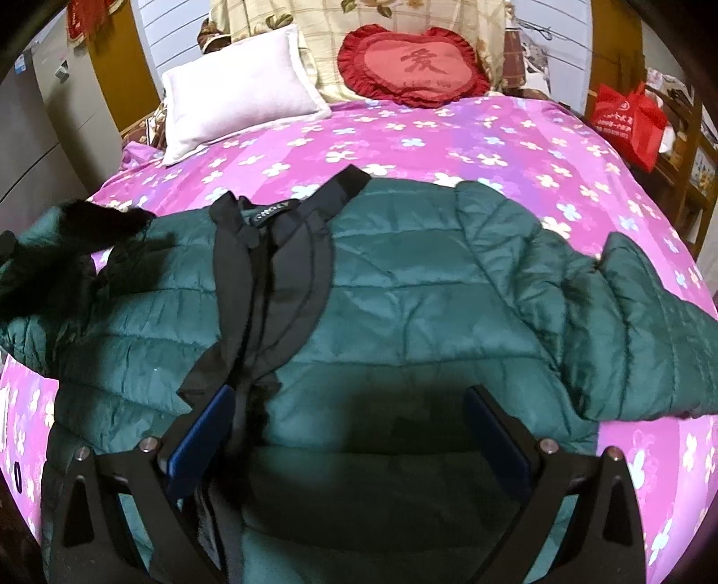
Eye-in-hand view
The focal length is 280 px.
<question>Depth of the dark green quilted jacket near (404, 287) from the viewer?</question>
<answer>17.1 cm</answer>
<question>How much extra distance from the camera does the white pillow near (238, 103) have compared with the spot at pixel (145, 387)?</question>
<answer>32.3 cm</answer>
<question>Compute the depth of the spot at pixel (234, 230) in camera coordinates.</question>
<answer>21.9 cm</answer>
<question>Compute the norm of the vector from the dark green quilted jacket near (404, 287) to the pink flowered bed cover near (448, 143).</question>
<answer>31.9 cm</answer>
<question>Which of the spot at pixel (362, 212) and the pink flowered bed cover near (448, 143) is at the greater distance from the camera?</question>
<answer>The pink flowered bed cover near (448, 143)</answer>
